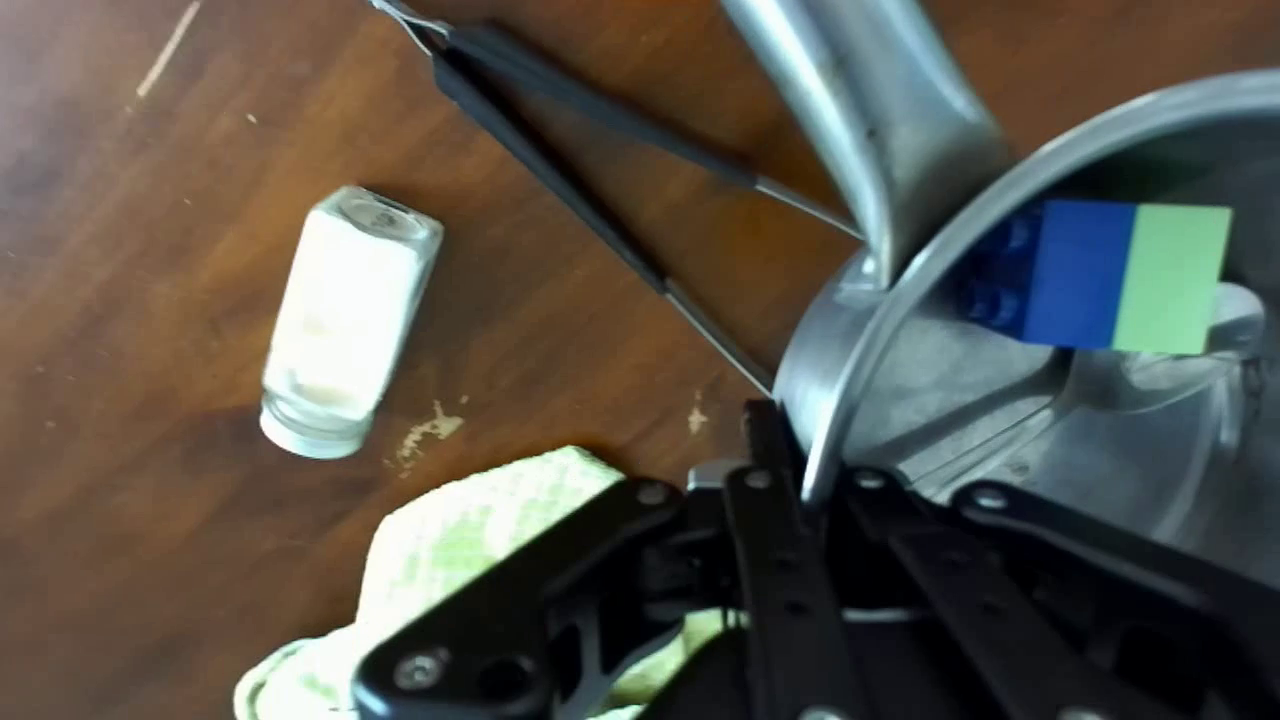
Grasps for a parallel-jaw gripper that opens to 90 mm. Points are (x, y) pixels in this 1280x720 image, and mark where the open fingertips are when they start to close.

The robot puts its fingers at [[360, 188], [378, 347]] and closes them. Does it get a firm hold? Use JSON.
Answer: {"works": false, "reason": "finger_hits_object"}

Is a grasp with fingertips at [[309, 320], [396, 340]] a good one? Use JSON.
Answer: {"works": false, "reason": "too_narrow"}

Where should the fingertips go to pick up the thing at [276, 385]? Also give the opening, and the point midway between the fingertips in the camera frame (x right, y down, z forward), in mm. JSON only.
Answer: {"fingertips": [[278, 290], [433, 350]], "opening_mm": 66, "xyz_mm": [-121, -18, 309]}

